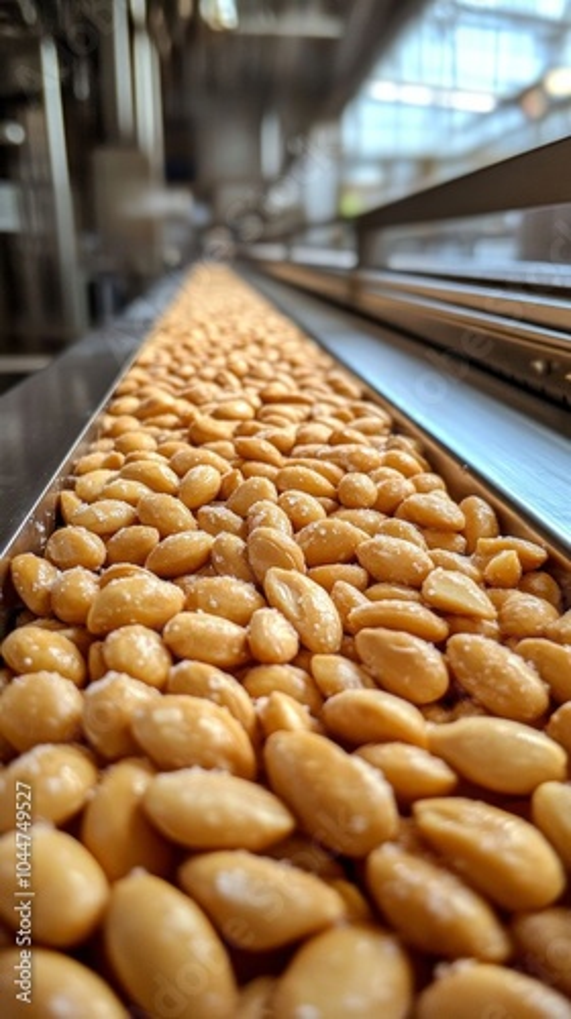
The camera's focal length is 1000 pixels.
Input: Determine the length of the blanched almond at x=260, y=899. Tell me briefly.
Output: My estimate is 0.7 inches.
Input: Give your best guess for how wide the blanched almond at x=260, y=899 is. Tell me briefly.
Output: 0.4 inches, roughly.
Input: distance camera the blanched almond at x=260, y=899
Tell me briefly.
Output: The blanched almond at x=260, y=899 sits about 4.5 inches away.
